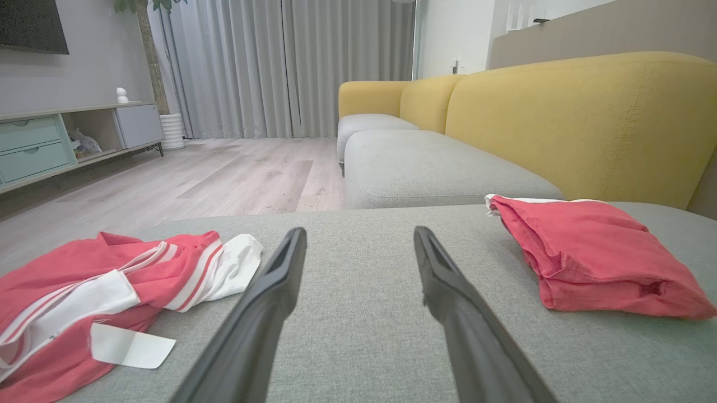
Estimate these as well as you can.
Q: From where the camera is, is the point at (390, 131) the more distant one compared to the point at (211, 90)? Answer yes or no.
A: No.
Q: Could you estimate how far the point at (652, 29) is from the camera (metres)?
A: 0.8
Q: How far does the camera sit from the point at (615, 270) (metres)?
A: 0.2
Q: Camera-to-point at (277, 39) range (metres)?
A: 3.2
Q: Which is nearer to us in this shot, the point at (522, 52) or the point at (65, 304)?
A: point at (65, 304)
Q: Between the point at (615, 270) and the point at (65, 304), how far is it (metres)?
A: 0.5
